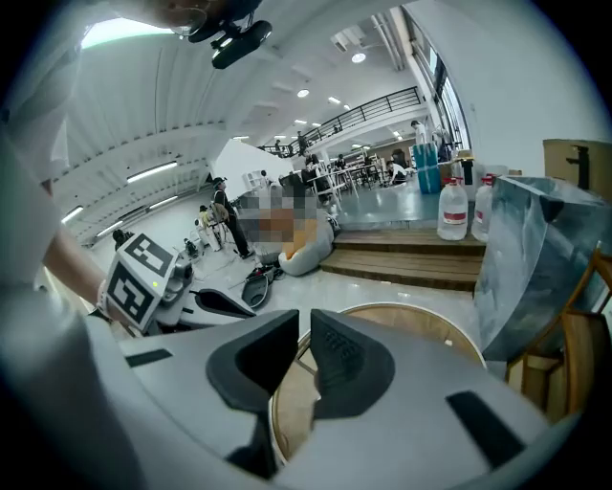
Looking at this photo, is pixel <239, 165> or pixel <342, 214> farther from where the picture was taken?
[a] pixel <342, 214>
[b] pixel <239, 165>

b

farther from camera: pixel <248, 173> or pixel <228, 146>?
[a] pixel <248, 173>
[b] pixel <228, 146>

a

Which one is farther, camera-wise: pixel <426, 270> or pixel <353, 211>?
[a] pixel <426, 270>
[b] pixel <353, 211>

b

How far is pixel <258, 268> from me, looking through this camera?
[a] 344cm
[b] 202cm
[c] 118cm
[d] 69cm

b

